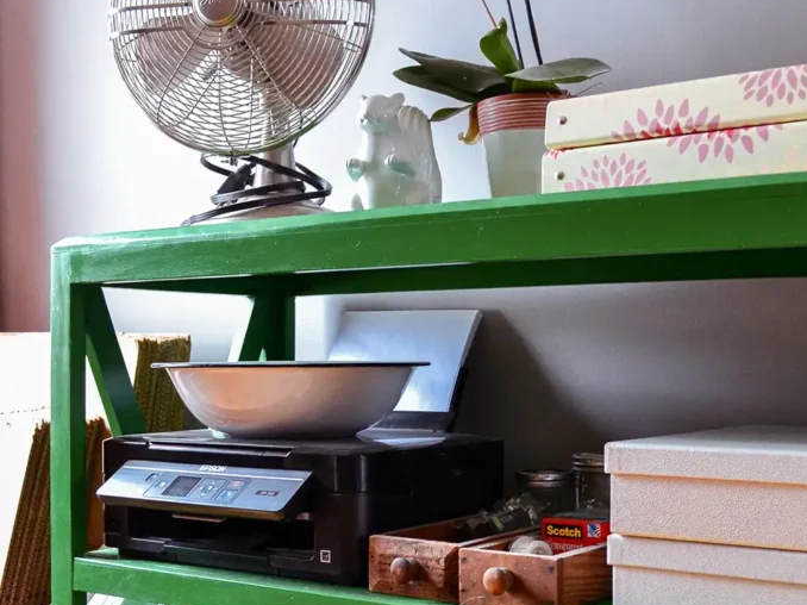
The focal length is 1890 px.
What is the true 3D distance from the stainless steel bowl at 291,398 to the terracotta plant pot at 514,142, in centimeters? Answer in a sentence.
From the stainless steel bowl at 291,398 to the terracotta plant pot at 514,142 it is 38.0 cm.
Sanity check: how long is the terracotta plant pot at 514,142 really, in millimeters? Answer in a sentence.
The maximum extent of the terracotta plant pot at 514,142 is roughly 111 mm.
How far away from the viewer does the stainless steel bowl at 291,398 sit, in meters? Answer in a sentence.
From where the picture was taken, the stainless steel bowl at 291,398 is about 2.126 m away.
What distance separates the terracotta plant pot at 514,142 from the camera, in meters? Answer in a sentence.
The z-distance from the camera to the terracotta plant pot at 514,142 is 2.098 m.
